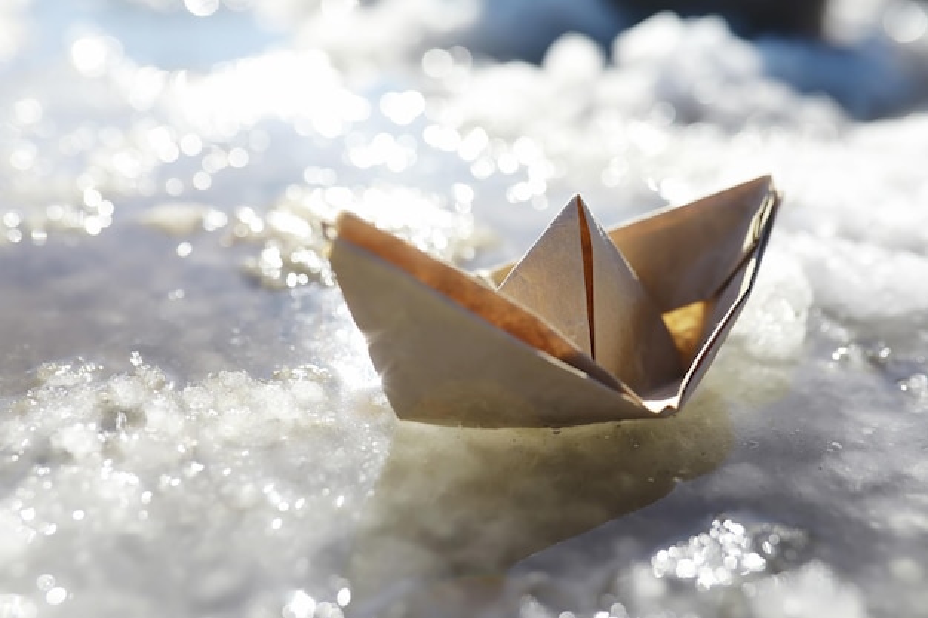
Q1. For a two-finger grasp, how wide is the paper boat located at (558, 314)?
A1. 7.7cm

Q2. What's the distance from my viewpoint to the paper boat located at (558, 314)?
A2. 53.0cm

